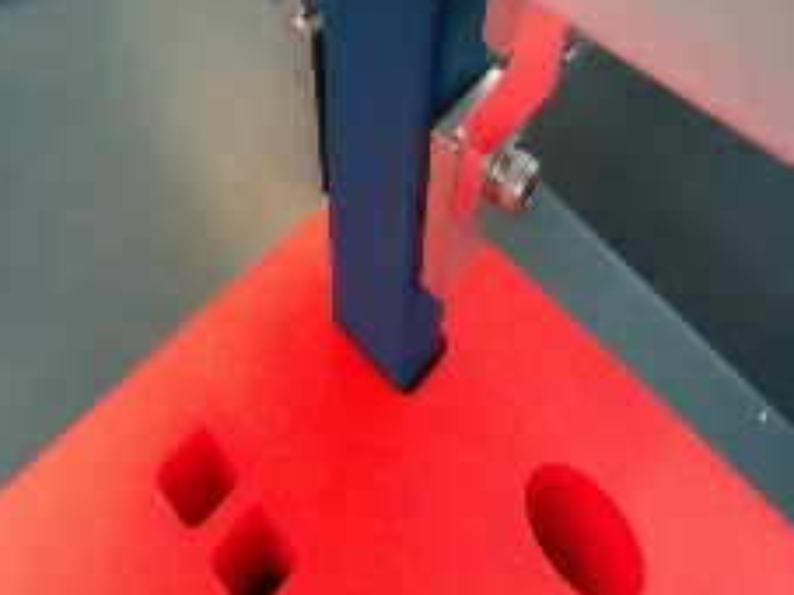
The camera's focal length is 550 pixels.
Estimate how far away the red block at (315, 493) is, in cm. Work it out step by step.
True size ≈ 22.2 cm
Endpoints: (5, 493), (750, 493)
Size in pixels = 750 - 5 = 745 px
Distance = focal length * true size / size in pixels = 550 * 22.2 / 745 = 16.4 cm
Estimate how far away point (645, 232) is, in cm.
26.8
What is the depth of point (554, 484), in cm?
17.4
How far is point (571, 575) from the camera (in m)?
0.185
